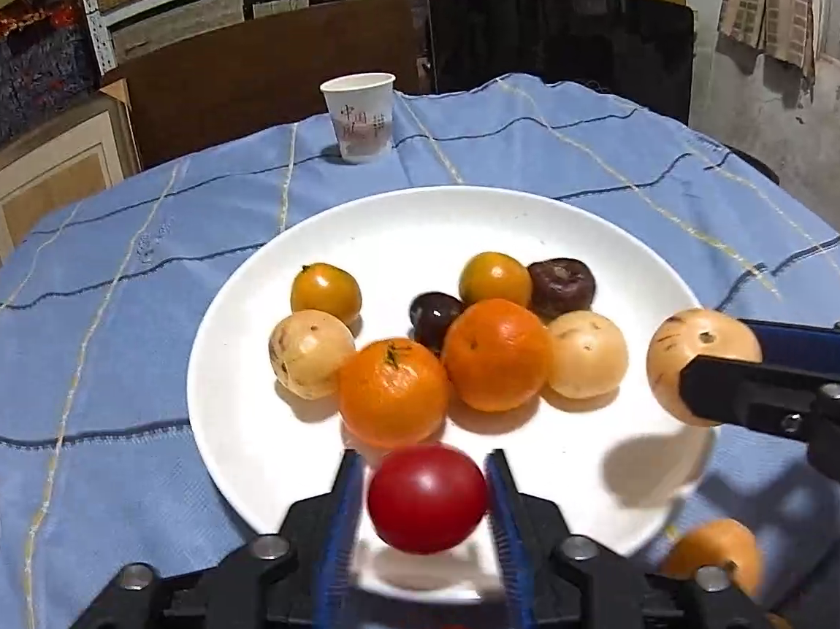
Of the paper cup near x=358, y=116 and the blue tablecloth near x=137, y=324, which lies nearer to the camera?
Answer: blue tablecloth
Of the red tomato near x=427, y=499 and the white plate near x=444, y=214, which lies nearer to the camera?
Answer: red tomato
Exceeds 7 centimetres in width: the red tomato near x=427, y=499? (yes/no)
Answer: No.
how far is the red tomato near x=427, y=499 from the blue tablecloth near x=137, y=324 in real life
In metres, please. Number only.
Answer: 0.271
